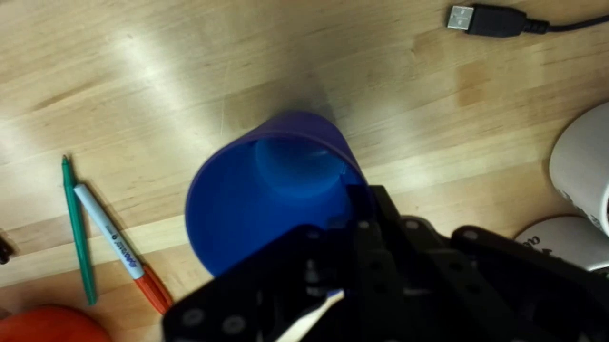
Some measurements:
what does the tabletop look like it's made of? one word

Wood

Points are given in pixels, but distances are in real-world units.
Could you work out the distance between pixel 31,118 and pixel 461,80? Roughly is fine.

30 centimeters

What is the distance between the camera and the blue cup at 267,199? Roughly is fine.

22 centimeters

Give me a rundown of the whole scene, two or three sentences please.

A black gripper is at a blue cup over a light wooden surface. To the left are a green pen, a marker with a white and orange-red body, and part of a rounded orange-red object. On the right are a black USB cable and a couple of white, mug-like items cut off by the frame.

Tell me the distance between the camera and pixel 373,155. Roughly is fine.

25 centimeters

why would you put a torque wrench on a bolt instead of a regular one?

It lets you tighten the bolt to a set torque so it's neither too loose nor overtightened.

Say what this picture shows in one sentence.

It's a downward view of a dark gripper at a blue cup, with pens, a cable and some pale mug-like objects around it on a table.

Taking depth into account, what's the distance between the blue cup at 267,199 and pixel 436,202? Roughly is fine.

13 centimeters

